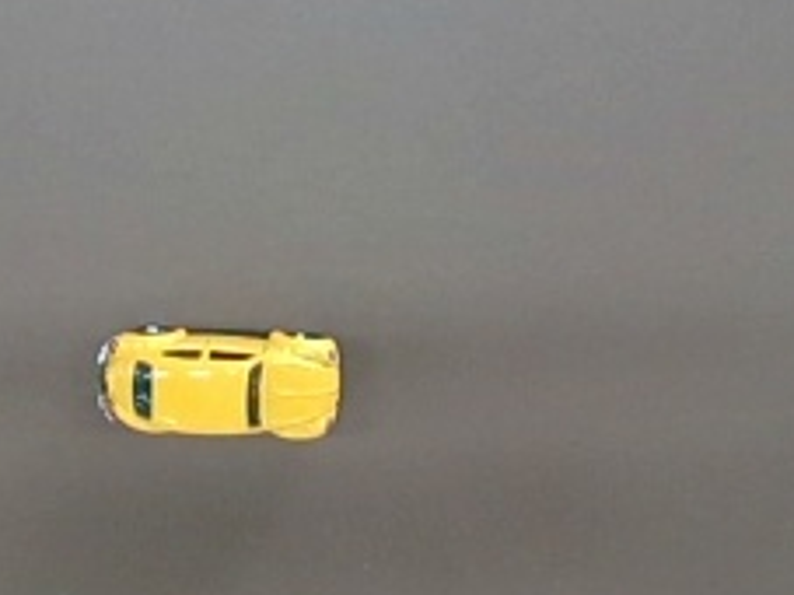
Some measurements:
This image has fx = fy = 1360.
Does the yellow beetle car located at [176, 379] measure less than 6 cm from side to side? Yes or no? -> yes
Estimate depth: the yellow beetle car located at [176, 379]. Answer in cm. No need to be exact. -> 60 cm
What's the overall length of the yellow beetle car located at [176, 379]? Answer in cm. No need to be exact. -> 11 cm
